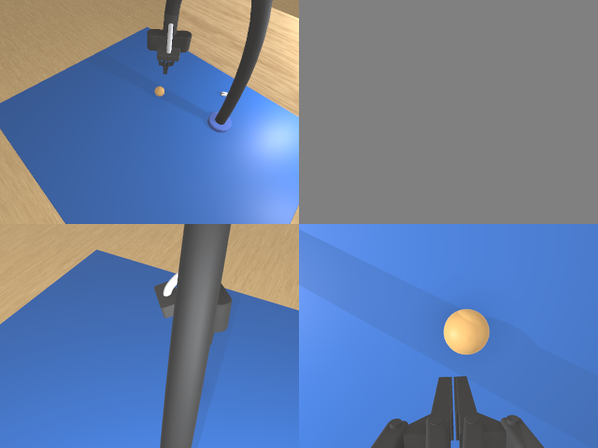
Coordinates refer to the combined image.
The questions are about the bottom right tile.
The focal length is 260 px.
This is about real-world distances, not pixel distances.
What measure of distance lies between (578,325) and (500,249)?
0.357 ft

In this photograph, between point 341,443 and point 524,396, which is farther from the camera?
point 341,443

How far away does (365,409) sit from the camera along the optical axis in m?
0.300

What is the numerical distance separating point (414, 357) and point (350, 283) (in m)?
0.099

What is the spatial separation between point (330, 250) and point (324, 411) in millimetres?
180

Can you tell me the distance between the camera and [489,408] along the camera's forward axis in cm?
29.4

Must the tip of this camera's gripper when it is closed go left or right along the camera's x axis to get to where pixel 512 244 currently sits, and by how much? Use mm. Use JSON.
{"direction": "right", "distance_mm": 56}

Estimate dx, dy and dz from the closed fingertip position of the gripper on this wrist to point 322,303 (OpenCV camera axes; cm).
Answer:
(-13.0, -6.2, 11.9)

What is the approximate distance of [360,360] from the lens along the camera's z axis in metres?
0.283

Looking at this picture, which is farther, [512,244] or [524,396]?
[524,396]

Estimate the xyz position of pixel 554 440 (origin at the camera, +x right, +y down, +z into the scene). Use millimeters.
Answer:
(122, 121, 303)

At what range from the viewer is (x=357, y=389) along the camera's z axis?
0.961 ft

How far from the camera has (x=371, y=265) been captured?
0.253 meters

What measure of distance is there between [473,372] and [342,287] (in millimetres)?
159

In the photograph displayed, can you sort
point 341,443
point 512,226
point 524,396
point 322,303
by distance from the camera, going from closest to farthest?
point 512,226 → point 322,303 → point 524,396 → point 341,443

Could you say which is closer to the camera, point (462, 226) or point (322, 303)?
point (462, 226)

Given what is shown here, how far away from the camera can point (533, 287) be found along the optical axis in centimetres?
25.3

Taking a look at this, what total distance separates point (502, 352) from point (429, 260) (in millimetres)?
118

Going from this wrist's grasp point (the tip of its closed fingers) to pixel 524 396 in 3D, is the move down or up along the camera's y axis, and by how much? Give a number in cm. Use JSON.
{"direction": "down", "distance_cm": 3.7}

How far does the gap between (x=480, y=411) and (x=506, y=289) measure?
0.137m

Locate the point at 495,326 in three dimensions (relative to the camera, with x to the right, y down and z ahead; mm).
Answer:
(48, -9, 266)

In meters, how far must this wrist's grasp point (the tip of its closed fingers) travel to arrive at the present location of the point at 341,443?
0.236

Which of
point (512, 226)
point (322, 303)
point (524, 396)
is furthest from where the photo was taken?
point (524, 396)

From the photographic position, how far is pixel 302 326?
274 millimetres

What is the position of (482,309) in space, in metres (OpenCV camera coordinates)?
(0.034, -0.027, 0.261)

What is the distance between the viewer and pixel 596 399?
0.286m

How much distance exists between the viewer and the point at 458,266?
0.250 meters
